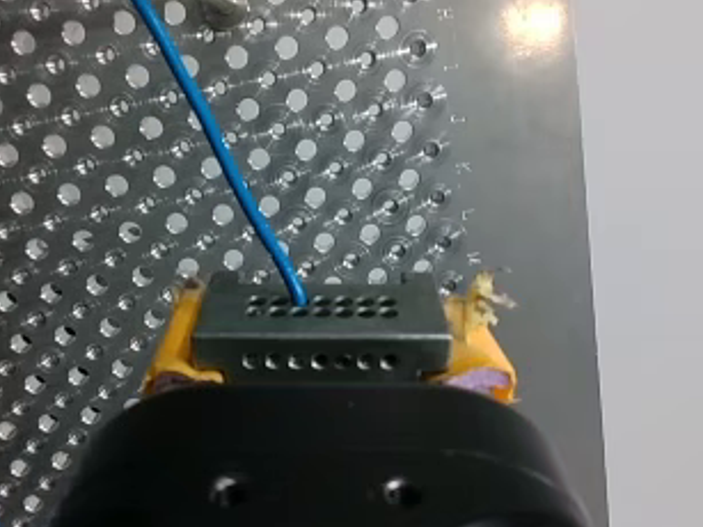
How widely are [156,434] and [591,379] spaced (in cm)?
28.3

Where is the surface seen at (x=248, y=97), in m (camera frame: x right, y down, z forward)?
(-0.042, -0.067, 0.277)

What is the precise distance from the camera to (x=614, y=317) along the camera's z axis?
1.075 ft

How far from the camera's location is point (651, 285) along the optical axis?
32.6 centimetres

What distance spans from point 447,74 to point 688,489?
248mm

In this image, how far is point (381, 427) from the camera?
0.08 metres

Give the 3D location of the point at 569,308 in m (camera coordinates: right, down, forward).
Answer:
(0.098, 0.020, 0.314)

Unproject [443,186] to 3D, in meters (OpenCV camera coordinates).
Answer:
(0.039, -0.033, 0.294)

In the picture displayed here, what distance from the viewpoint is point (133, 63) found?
27.0 cm

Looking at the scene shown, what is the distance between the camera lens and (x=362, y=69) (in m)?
0.28

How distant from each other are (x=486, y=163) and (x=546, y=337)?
0.09 metres

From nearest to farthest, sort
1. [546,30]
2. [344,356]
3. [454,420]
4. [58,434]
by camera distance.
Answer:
[454,420] < [344,356] < [546,30] < [58,434]

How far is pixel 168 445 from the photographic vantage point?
7.7cm

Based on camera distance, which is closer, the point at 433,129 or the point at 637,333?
the point at 433,129

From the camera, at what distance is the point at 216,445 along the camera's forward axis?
7.7 centimetres

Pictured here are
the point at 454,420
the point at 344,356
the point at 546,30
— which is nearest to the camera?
the point at 454,420

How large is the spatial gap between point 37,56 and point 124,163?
5.2 cm

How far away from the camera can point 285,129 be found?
0.28m

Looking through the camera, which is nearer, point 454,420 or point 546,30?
point 454,420

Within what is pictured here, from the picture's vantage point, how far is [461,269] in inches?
12.01

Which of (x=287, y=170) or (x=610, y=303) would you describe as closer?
(x=287, y=170)

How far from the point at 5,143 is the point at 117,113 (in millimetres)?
48
